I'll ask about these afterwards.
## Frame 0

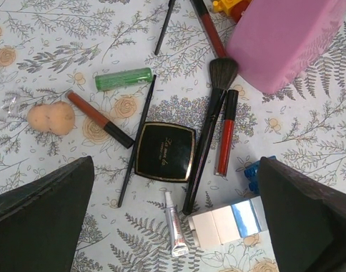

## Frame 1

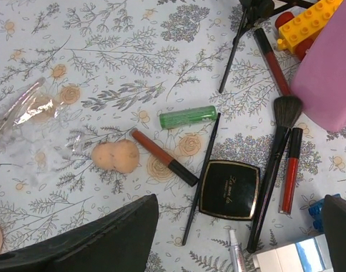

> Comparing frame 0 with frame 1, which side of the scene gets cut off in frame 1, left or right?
right
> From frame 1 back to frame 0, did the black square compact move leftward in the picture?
yes
